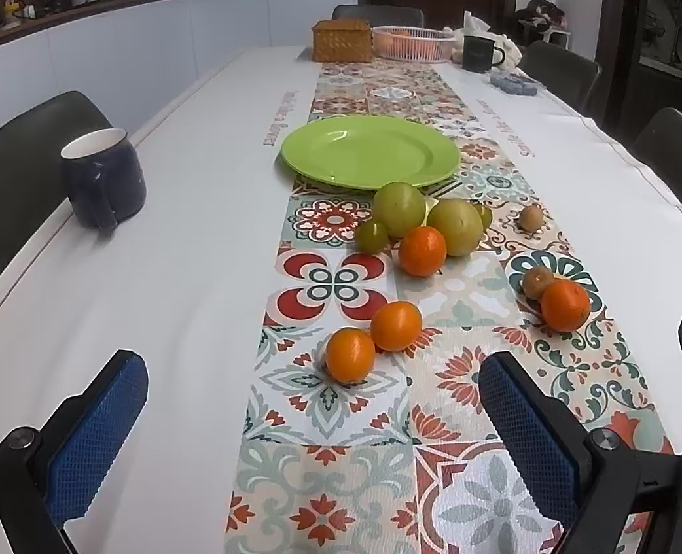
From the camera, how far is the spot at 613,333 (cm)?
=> 27.6 cm
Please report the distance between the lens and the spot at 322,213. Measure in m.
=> 0.398 m
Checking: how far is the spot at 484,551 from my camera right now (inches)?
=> 6.6 in
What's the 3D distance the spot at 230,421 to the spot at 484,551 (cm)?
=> 16.6 cm
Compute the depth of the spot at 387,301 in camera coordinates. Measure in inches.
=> 12.1 in
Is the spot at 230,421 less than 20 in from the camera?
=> Yes
